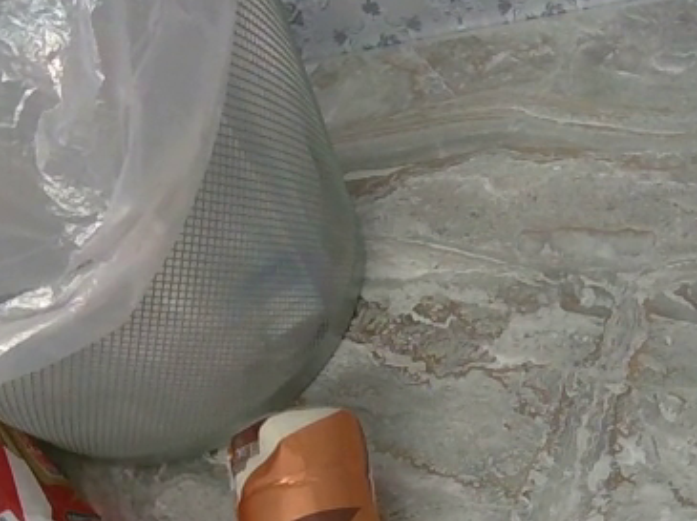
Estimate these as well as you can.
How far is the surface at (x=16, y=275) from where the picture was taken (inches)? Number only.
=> 8.0
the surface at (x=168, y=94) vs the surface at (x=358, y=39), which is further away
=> surface at (x=358, y=39)
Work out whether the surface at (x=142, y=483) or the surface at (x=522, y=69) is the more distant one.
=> surface at (x=522, y=69)
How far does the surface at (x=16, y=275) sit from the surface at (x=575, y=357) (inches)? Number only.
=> 9.5
